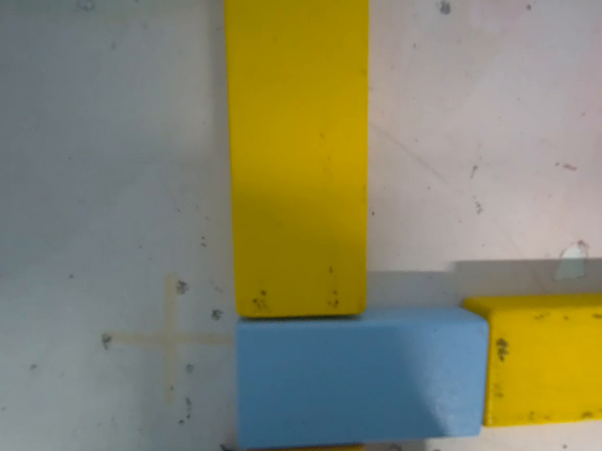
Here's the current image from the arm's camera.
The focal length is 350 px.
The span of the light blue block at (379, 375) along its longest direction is 6 centimeters.
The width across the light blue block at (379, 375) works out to 3 centimeters.
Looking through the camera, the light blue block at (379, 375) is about 8 centimeters away.
